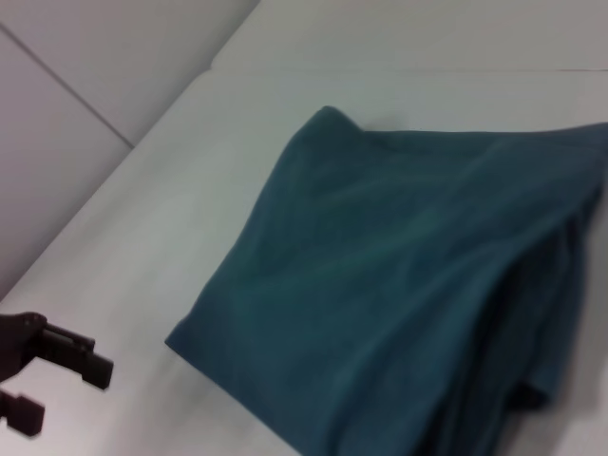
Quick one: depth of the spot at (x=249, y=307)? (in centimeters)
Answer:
Its depth is about 46.2 cm.
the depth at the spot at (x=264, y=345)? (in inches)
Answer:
It's 16.9 in away.
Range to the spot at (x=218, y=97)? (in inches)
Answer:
The spot at (x=218, y=97) sits about 29.9 in away.
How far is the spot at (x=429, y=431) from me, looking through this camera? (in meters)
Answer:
Estimated at 0.297 m.
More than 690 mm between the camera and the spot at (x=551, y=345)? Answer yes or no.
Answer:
no
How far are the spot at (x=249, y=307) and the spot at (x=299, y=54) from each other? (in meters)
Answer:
It comes to 0.361 m.
